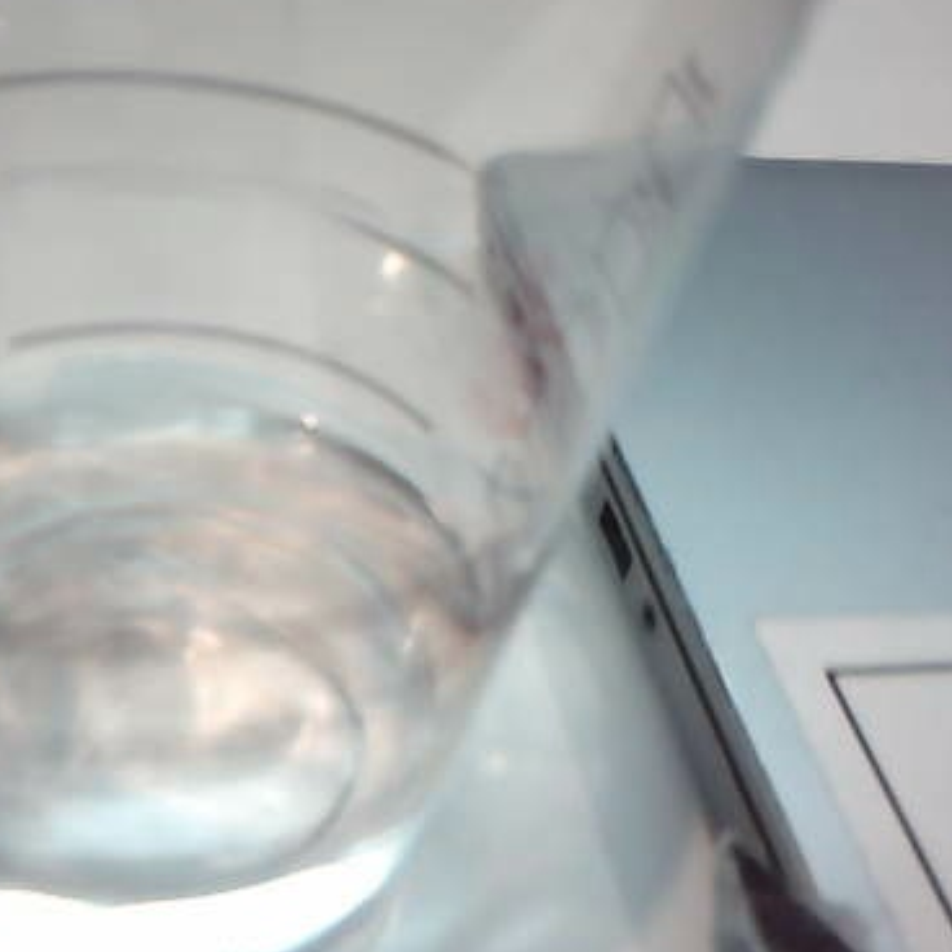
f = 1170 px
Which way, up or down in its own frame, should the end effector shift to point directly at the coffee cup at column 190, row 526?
down
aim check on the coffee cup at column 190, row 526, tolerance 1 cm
no
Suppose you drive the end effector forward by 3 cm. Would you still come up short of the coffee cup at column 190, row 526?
yes
